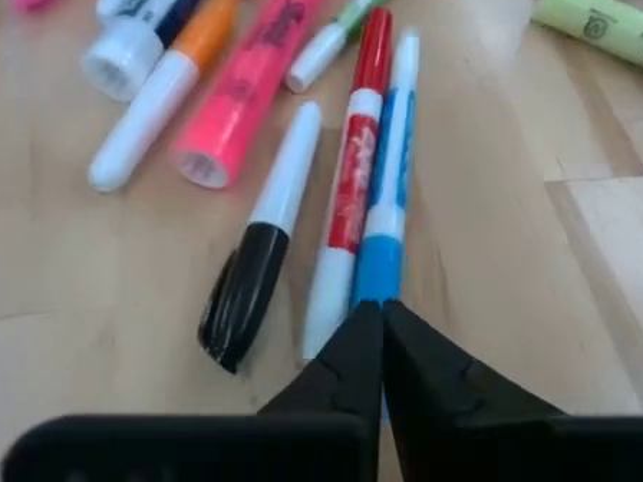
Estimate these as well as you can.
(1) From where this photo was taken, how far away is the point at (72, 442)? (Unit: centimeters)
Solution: 3.6 centimeters
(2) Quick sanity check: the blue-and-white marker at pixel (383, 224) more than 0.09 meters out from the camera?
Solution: yes
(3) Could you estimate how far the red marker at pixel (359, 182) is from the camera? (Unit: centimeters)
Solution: 13.3 centimeters
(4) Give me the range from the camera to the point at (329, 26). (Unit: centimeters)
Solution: 16.8 centimeters
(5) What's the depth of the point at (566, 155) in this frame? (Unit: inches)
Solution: 6.3 inches
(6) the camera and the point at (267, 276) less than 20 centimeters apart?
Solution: yes
